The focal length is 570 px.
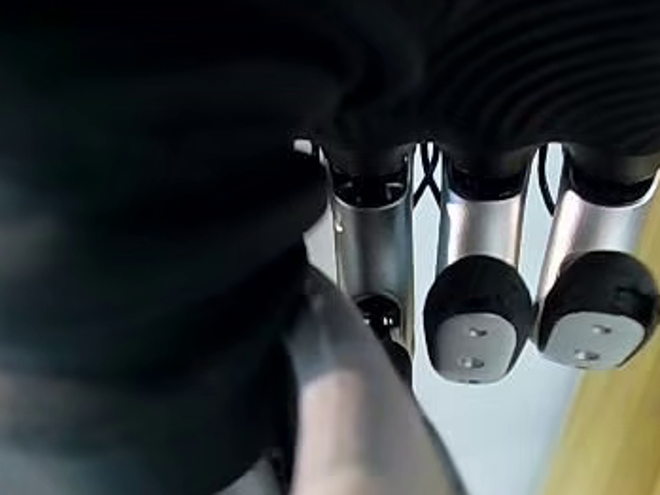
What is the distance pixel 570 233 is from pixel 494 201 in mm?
17

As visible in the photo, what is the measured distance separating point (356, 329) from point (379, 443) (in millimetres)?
16

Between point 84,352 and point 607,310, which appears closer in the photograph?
point 84,352

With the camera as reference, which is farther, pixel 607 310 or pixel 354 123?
pixel 607 310

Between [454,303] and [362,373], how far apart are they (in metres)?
0.047

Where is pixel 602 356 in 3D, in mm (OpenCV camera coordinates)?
(58, 22, 112)

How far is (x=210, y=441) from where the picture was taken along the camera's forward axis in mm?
65

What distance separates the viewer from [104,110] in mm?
48

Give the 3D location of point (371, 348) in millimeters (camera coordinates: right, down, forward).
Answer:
(6, 14, 77)

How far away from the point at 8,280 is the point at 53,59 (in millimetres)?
19

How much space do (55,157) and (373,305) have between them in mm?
83

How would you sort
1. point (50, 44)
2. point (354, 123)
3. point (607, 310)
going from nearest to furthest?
1. point (50, 44)
2. point (354, 123)
3. point (607, 310)

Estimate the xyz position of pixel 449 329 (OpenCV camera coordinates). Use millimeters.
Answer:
(25, 17, 117)

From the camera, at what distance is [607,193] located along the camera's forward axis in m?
0.103

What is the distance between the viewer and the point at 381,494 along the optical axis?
6.7 cm

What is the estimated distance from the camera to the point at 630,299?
0.105 metres

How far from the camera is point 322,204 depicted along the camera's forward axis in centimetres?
6.6

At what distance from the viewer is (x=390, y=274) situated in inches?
4.64

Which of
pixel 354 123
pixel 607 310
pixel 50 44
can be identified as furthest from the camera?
pixel 607 310

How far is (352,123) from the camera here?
0.076 metres

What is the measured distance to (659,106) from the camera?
0.072 meters
